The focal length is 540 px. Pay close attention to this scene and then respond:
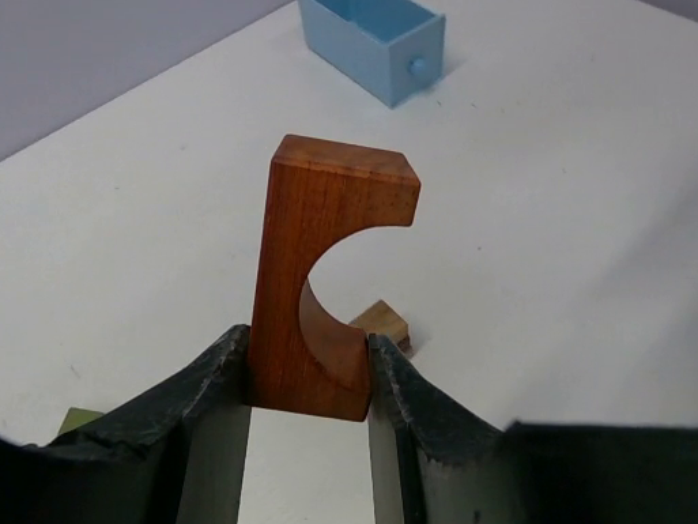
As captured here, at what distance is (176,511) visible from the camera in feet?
0.239

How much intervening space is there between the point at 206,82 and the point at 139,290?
0.298m

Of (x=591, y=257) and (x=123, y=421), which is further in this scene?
(x=591, y=257)

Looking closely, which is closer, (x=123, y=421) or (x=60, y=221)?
(x=123, y=421)

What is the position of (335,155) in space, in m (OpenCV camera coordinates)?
(-0.003, -0.023, 0.117)

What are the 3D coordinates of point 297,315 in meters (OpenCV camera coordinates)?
(-0.012, 0.012, 0.120)

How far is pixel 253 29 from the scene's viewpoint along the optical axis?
2.305 ft

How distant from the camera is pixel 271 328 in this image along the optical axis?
0.395 ft

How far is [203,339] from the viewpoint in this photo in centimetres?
43.4

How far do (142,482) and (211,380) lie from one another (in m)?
0.043

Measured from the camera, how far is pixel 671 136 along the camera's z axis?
0.515 metres

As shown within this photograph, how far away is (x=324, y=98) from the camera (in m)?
0.603

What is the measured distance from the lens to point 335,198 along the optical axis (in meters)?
0.111

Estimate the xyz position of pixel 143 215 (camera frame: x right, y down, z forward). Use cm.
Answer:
(-20.3, -4.6, 52.4)

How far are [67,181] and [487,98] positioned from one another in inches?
17.97

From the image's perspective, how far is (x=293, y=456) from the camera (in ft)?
1.215

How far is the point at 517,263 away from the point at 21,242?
472 mm

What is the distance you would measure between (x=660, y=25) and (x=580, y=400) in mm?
474

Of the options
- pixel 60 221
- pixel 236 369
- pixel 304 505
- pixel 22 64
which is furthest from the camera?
pixel 22 64

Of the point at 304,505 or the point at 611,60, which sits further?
the point at 611,60

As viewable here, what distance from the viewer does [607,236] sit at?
17.94 inches

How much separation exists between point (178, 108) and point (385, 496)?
1.994ft

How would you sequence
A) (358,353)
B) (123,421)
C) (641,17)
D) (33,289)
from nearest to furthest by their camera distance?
(123,421) → (358,353) → (33,289) → (641,17)
